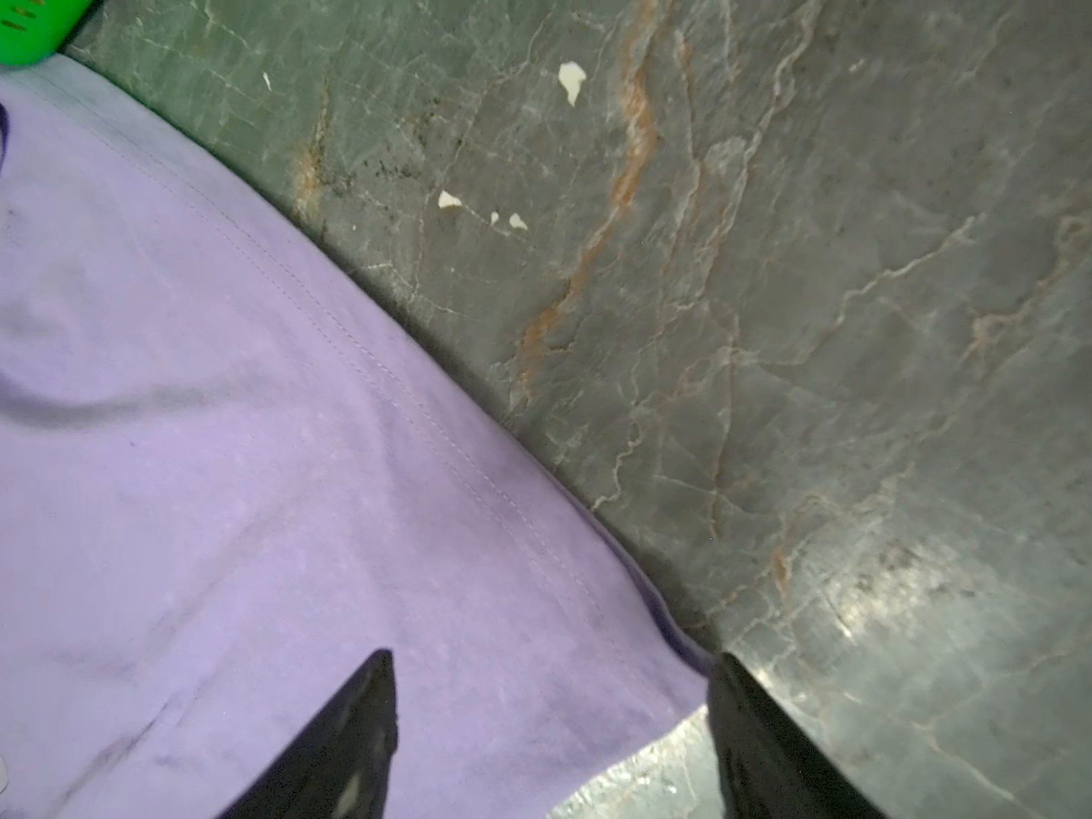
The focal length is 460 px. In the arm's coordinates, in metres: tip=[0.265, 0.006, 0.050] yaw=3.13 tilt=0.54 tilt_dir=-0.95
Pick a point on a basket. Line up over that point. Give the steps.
Basket: at (11, 32)
Where the gripper would land: (595, 592)
Offset right in the image: about -0.221 m
Offset up in the image: about 0.182 m
Image right, in the arm's axes = (cos(yaw), sin(yaw)) = (cos(3.13), sin(3.13)) = (-1.000, 0.012)
Image up, in the arm's axes = (-sin(yaw), cos(yaw)) = (-0.012, -1.000)
Move = offset right * image right + offset up * image up = -0.221 * (-1.000, 0.012) + 0.182 * (-0.012, -1.000) = (0.219, -0.185) m
Target = tip + move = (0.265, 0.006) + (0.219, -0.185) = (0.484, -0.179) m
Distance to move = sqrt(0.219^2 + (-0.185)^2) = 0.287 m
Lined up before the move (within 0.02 m)? 0.287 >= 0.02, so no
